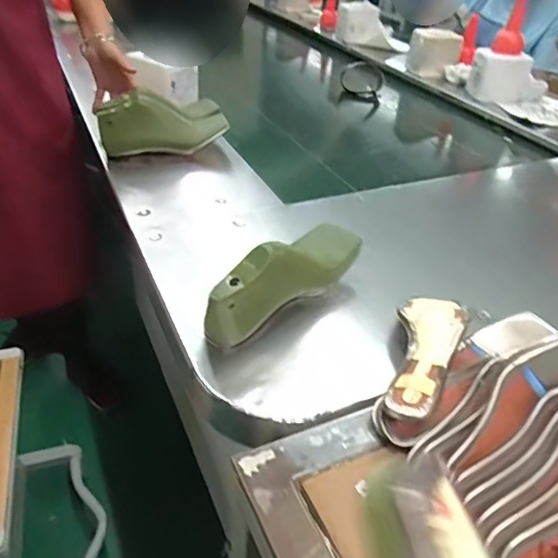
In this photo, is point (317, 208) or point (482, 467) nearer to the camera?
point (482, 467)

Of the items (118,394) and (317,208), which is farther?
(118,394)

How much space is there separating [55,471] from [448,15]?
2.02 meters

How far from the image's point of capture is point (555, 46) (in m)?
1.81

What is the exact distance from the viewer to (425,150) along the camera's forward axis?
1.61m

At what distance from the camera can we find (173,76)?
1.01 metres

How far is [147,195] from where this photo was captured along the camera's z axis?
3.167 feet

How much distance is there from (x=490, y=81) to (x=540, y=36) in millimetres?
814

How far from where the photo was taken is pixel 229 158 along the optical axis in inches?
38.79

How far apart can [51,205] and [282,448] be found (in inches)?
38.36

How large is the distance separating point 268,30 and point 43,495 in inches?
89.80

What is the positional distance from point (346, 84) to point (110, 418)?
1.11m

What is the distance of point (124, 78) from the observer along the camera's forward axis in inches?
37.58

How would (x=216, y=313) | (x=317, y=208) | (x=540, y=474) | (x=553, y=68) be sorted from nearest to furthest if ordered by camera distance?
(x=540, y=474) < (x=216, y=313) < (x=317, y=208) < (x=553, y=68)

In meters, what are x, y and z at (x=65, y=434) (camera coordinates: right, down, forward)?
(-0.569, 0.414, 1.348)

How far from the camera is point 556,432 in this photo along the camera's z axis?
0.41 meters

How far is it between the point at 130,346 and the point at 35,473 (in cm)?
37.8

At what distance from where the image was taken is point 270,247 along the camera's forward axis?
0.53 meters

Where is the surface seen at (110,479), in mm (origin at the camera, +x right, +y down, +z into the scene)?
(-445, 529, 1336)

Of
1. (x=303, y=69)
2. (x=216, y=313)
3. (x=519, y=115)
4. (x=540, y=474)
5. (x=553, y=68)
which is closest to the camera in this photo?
(x=540, y=474)

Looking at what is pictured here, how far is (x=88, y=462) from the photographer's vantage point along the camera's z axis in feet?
4.41

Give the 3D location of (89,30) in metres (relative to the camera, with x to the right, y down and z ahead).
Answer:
(-0.397, -0.519, 1.064)

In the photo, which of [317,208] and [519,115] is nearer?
[317,208]
